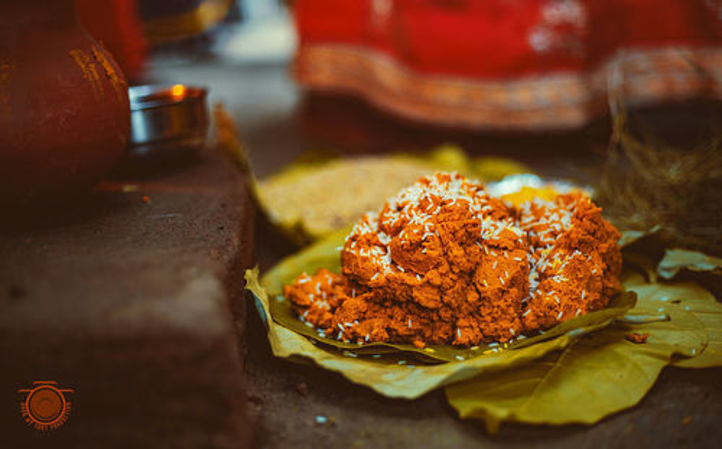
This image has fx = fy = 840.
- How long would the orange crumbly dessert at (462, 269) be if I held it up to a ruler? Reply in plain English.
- Based on the photo, the length of the orange crumbly dessert at (462, 269) is estimated at 17 centimeters.
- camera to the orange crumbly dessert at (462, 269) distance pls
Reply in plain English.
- The camera sees the orange crumbly dessert at (462, 269) at a depth of 41 centimeters.
